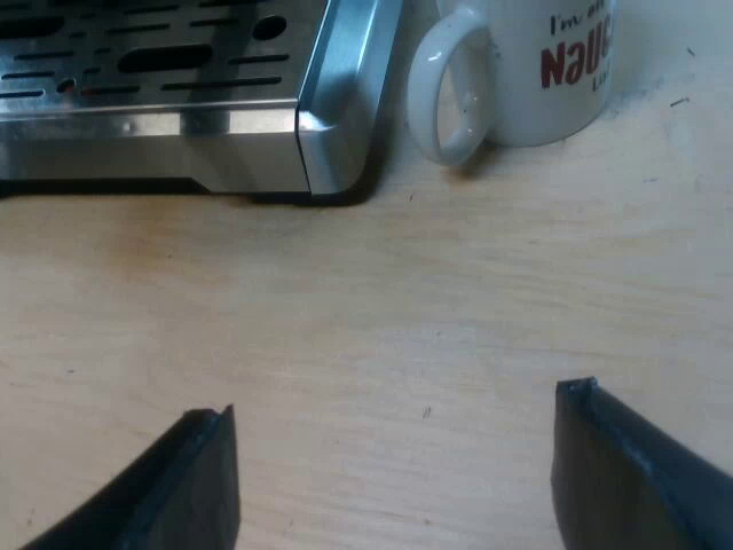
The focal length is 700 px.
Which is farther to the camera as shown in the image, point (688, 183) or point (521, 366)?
point (688, 183)

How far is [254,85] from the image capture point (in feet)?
1.152

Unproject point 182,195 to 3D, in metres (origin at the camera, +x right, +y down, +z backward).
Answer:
(-0.111, -0.053, -0.403)

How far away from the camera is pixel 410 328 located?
0.326 meters

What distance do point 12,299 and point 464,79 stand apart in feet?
0.890

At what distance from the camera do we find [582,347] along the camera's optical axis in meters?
0.302

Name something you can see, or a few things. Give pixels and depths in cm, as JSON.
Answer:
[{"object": "mug", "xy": [538, 57], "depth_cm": 31.4}]

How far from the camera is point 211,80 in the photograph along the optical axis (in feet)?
1.178

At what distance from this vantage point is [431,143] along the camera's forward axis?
32.6 centimetres

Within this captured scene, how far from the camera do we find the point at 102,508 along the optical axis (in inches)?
3.21

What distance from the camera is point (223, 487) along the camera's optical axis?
0.107 m

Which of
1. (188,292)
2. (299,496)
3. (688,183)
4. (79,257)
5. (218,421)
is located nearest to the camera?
(218,421)

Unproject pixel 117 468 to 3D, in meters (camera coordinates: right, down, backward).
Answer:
(-0.119, 0.083, -0.323)

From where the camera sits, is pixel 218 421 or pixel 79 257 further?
pixel 79 257

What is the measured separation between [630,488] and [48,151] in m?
0.373

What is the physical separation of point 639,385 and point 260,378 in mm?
168

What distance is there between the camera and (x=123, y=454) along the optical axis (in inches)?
12.83

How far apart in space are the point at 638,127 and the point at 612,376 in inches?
5.45
